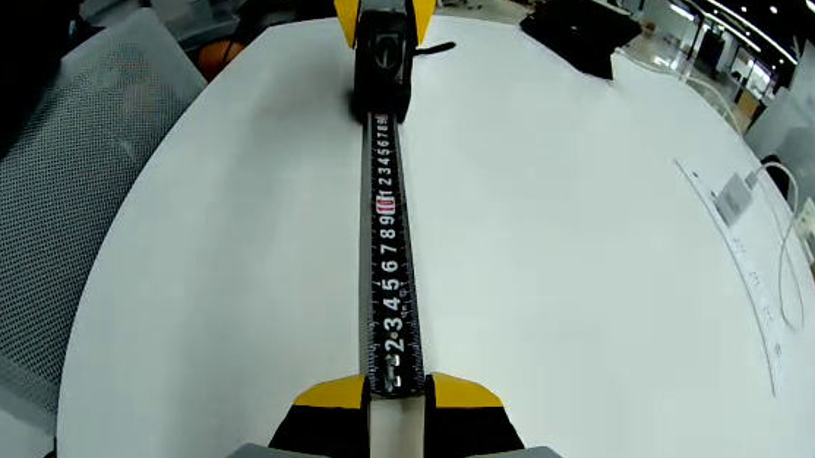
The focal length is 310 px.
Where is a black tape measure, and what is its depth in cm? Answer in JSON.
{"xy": [392, 351], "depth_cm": 12.5}
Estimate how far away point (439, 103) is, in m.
0.277
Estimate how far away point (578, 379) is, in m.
0.127
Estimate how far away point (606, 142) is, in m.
0.260
